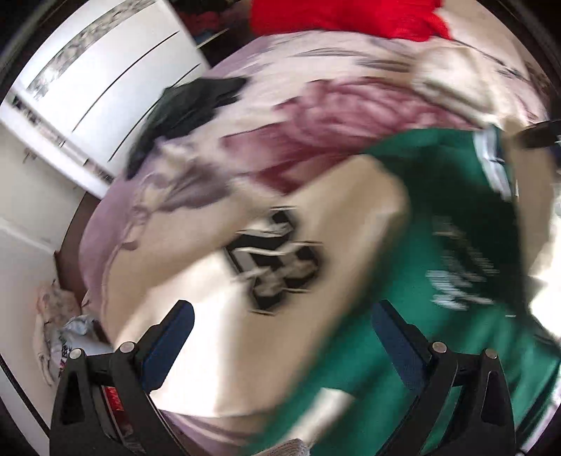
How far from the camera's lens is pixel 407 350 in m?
0.075
